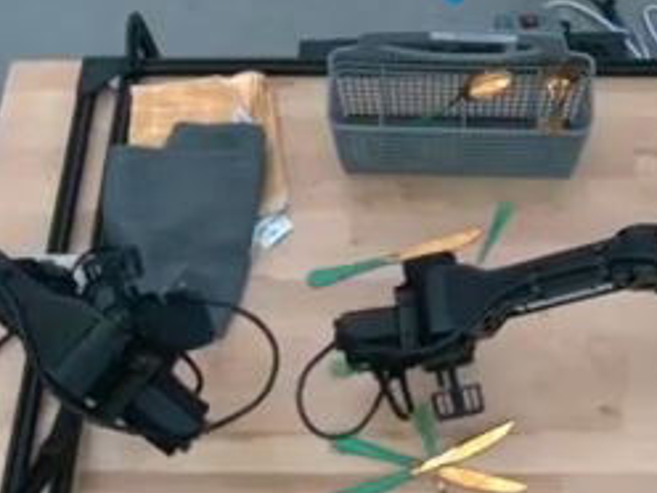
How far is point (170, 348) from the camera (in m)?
0.805
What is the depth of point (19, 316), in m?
0.656
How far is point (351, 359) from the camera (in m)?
0.822
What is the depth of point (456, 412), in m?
0.909
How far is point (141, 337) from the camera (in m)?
0.691
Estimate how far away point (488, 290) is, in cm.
75.1
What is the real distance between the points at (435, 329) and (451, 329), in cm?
1.5
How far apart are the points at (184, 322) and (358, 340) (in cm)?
16.9
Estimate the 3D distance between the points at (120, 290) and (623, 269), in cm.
48.4
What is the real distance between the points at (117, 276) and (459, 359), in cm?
37.1
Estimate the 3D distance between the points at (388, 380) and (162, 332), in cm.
23.7
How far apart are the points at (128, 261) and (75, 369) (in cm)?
19.0
